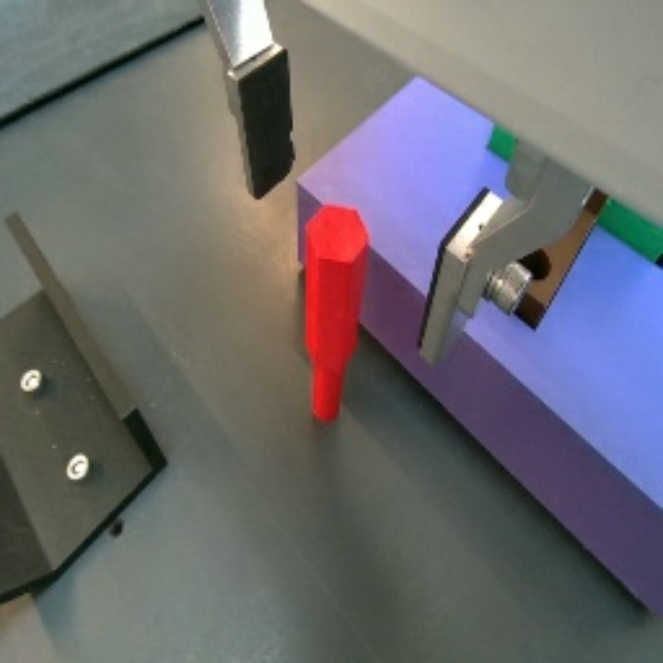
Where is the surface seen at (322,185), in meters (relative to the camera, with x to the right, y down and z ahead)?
(-0.001, -0.060, 0.221)

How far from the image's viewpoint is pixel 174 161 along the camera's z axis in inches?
11.96

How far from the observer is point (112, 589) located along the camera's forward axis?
0.18 meters

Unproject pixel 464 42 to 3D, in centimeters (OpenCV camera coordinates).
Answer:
(2.4, -3.7, 6.9)

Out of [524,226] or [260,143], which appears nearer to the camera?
[524,226]

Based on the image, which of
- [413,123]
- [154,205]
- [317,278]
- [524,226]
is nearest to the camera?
[524,226]

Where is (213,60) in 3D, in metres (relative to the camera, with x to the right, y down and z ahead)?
(-0.101, -0.185, 0.365)

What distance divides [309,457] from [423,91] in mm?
189

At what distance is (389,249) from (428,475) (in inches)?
3.51

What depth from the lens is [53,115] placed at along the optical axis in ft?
1.06

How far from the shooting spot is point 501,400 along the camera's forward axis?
0.19 metres

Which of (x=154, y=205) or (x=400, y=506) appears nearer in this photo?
(x=400, y=506)

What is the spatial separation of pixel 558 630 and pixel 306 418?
13.7 cm

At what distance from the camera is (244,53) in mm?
143

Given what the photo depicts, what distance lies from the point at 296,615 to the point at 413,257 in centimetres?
13.6

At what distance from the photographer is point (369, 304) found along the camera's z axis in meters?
0.23

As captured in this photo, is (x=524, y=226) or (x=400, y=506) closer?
(x=524, y=226)

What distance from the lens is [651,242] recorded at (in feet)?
0.67

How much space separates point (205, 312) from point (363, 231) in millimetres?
136

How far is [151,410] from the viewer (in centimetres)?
21.7

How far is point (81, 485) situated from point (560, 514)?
0.754 feet

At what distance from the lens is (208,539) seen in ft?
0.62

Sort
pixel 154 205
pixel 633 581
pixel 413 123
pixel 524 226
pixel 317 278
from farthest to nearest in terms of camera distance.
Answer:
pixel 154 205 → pixel 413 123 → pixel 633 581 → pixel 317 278 → pixel 524 226
